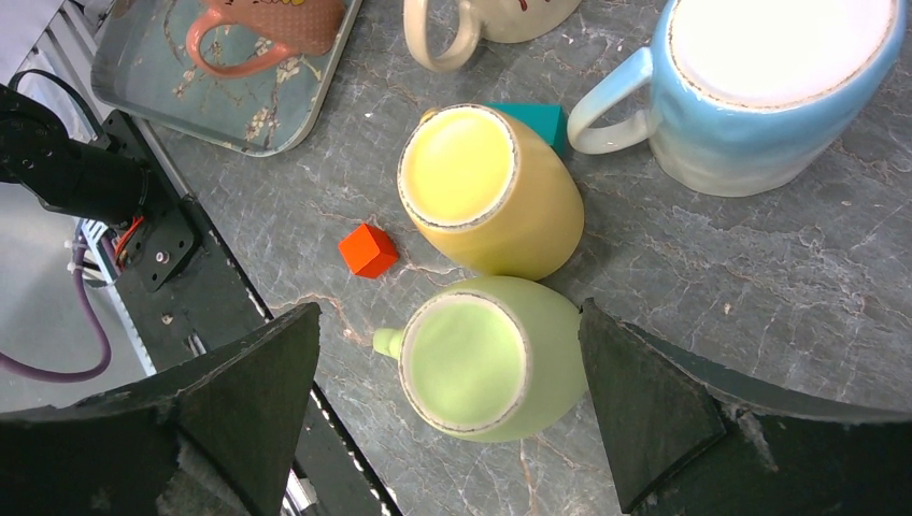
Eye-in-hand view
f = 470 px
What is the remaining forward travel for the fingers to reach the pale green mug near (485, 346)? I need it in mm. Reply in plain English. Ignoring sideways offset, the pale green mug near (485, 346) is ahead of the fingertips along the approach axis by 7 mm.
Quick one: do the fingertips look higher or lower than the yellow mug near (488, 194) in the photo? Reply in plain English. The fingertips are lower in the photo.
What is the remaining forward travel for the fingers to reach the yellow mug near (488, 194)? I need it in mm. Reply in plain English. Ignoring sideways offset, the yellow mug near (488, 194) is ahead of the fingertips along the approach axis by 60 mm.
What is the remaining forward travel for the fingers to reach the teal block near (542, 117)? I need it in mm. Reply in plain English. Ignoring sideways offset, the teal block near (542, 117) is ahead of the fingertips along the approach axis by 151 mm.
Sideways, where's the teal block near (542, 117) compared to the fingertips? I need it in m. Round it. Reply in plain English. The side-to-side move that centers the gripper on the teal block near (542, 117) is 0.05 m to the right.
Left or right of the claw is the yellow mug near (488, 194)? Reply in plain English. The lateral correction needed for the yellow mug near (488, 194) is to the right.
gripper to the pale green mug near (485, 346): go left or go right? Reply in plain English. To grasp the pale green mug near (485, 346), the jaws have to slide right.
